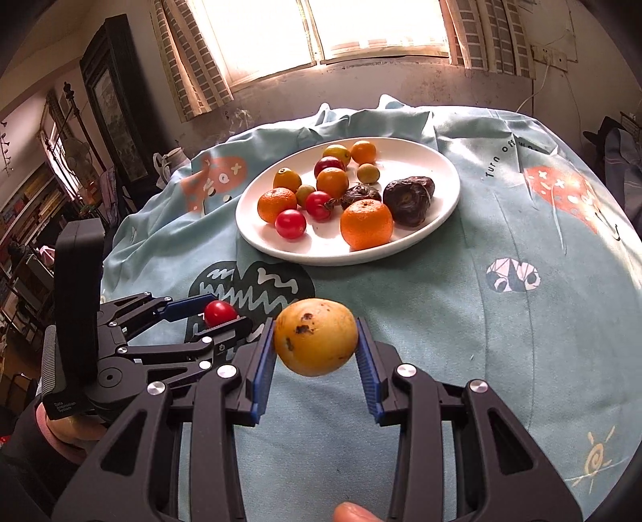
**Set the gripper width for the yellow spotted fruit near <316, 341>: how wide is it in metres?**
0.038 m

